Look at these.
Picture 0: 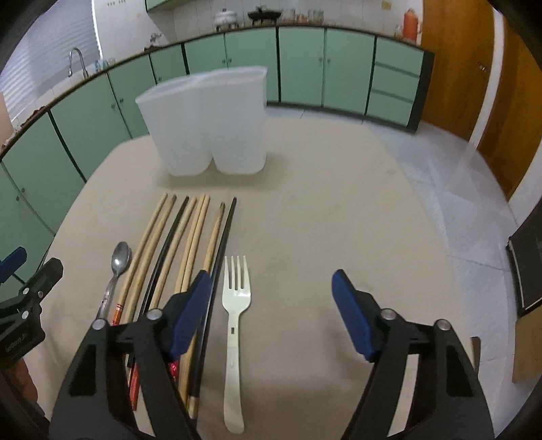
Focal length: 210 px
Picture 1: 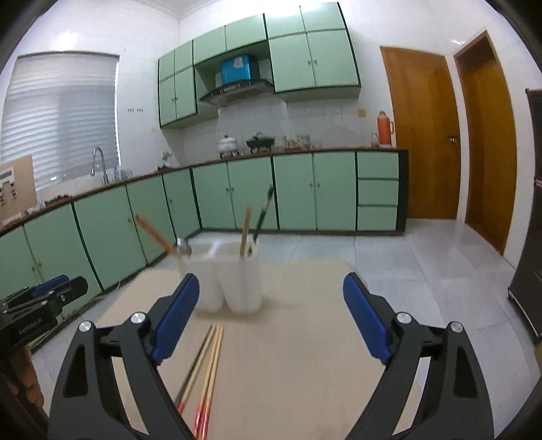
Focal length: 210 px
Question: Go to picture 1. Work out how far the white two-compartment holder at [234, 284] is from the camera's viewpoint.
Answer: about 33.5 centimeters

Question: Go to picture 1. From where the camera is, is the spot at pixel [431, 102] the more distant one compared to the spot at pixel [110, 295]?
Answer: yes

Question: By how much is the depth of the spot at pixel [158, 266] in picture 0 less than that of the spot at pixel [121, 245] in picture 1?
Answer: 112.4 centimeters

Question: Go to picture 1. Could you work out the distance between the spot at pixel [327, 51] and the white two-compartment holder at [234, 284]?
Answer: about 201.5 centimeters

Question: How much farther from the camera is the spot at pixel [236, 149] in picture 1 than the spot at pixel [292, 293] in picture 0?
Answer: 200.9 centimeters

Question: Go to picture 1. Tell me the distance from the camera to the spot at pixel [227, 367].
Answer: about 24.0 centimeters

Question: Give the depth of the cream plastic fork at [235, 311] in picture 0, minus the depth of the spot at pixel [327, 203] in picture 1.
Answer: -162.8 centimeters

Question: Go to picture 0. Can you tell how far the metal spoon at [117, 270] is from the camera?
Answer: about 16.9 centimeters

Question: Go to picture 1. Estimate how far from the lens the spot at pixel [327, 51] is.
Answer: about 135.7 centimeters

